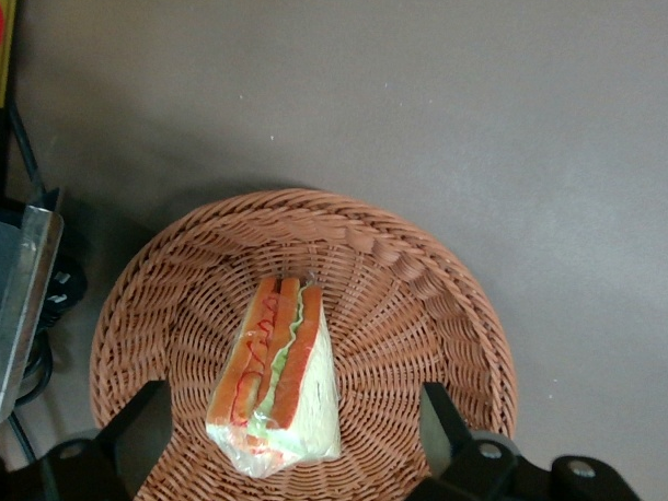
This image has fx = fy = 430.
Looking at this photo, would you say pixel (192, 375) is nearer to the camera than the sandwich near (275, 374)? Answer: no
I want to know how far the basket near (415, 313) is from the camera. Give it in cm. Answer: 31.3 cm
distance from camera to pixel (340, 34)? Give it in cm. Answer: 29.4 cm
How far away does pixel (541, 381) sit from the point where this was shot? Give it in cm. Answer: 33.1 cm
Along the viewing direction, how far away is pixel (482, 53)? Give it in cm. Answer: 29.1 cm
